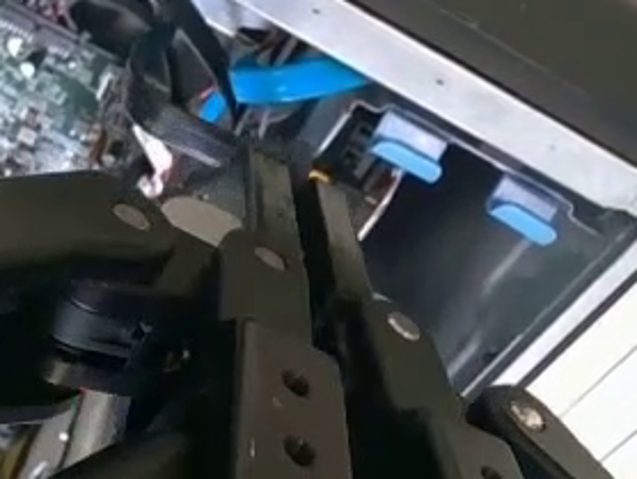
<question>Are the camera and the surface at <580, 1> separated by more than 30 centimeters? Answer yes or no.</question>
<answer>no</answer>
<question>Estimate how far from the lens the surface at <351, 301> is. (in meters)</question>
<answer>0.132 meters</answer>
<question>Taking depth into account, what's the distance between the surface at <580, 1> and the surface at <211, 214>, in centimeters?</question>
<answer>8.4 centimeters</answer>
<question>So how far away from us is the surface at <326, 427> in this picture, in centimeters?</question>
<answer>9.1 centimeters</answer>
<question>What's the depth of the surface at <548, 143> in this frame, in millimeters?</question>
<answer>189 millimeters</answer>
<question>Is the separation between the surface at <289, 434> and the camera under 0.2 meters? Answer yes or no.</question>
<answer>yes</answer>
